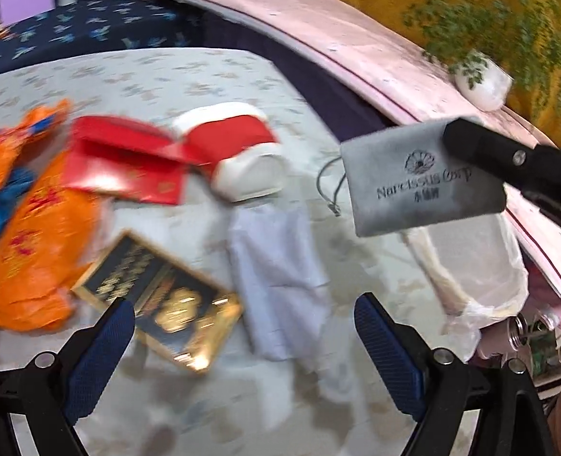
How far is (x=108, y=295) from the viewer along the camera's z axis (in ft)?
0.479

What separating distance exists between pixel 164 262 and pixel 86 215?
59mm

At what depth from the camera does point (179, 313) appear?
155 millimetres

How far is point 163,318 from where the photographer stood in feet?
0.495

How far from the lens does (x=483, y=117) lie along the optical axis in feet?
1.877

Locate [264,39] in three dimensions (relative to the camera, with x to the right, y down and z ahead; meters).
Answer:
(-0.024, -0.439, 0.591)

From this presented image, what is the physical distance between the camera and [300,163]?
274mm

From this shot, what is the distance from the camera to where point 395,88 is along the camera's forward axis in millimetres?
398

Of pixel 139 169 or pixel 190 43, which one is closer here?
pixel 139 169

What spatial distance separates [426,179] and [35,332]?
0.752 ft

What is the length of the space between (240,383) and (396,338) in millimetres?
108

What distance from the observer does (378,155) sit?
0.133 metres

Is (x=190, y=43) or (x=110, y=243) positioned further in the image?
(x=190, y=43)

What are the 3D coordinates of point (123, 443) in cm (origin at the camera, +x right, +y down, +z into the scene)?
(-8.0, 12.0, 11.2)

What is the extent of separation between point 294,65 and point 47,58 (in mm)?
524

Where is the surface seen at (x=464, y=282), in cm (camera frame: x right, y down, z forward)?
(29.2, 8.8, 39.3)

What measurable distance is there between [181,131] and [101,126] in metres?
0.077

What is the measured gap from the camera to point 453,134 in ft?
0.365

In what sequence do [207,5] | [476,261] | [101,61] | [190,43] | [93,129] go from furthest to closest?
[190,43], [207,5], [476,261], [101,61], [93,129]

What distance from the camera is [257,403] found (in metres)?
0.151

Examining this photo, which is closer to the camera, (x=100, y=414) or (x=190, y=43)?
(x=100, y=414)

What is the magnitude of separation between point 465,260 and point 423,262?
241mm

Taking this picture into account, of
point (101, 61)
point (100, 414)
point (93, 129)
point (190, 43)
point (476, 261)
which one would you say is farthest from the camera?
point (190, 43)
